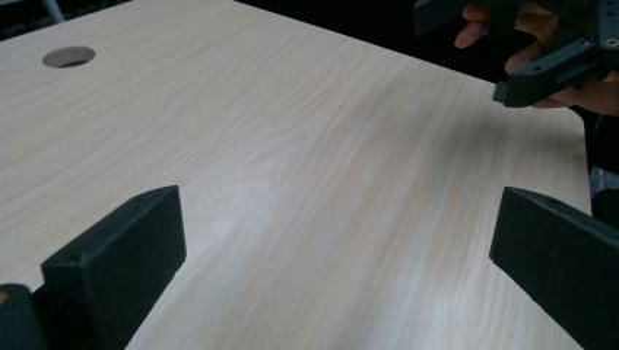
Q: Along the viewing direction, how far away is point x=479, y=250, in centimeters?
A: Roughly 22.0 centimeters.
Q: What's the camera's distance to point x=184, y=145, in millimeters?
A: Roughly 268 millimeters.
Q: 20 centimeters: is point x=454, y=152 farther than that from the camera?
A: Yes.
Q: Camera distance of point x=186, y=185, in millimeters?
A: Roughly 238 millimeters.
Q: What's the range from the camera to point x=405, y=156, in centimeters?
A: Roughly 27.9 centimeters.
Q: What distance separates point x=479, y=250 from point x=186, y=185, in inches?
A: Roughly 8.5 inches.
